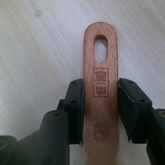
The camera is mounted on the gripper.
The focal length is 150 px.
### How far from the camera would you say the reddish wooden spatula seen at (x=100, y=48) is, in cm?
11

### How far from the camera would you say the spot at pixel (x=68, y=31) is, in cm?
12

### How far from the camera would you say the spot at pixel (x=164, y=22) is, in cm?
11

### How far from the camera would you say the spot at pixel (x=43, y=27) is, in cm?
12

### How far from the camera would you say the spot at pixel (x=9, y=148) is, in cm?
6

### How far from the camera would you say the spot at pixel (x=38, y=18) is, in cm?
12

